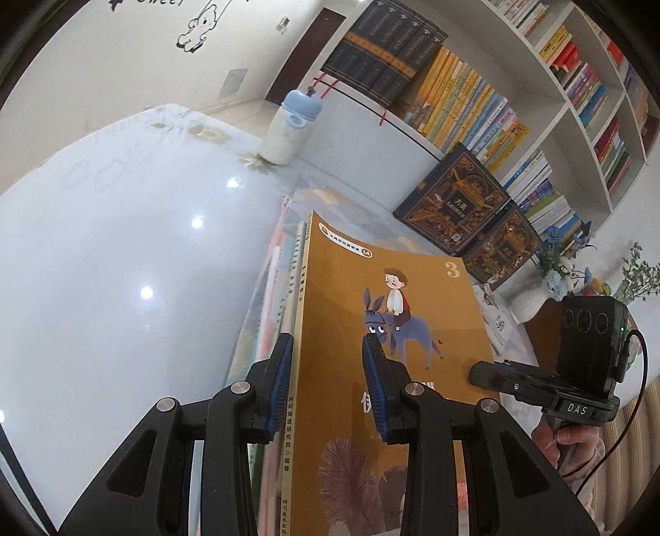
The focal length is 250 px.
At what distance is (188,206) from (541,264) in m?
0.94

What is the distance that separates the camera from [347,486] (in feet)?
0.28

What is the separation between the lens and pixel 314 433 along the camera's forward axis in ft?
0.32

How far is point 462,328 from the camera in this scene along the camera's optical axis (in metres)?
0.17

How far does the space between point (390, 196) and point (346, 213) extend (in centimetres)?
17.9

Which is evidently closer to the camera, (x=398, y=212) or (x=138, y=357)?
(x=138, y=357)

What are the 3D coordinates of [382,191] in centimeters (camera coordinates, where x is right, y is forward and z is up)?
(12.3, 54.4, 18.9)

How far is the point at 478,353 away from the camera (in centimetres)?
16.3

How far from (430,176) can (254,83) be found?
3.13 meters

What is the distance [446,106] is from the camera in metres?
0.43

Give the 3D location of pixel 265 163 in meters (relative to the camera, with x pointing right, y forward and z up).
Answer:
(-0.111, 0.409, 0.197)

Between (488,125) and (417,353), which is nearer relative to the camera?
(417,353)

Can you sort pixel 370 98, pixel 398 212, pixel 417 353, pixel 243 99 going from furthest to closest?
1. pixel 243 99
2. pixel 398 212
3. pixel 370 98
4. pixel 417 353

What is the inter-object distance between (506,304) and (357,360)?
82.5 centimetres

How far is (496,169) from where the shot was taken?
1.671ft

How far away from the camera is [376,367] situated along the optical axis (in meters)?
0.09

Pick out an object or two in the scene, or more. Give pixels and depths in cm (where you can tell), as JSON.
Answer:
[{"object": "full white bookshelf", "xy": [578, 83]}, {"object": "blue-capped bottle", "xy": [291, 128], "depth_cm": 35.7}, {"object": "orange book", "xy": [371, 297], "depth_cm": 17.7}]

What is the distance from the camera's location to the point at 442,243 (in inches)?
23.68
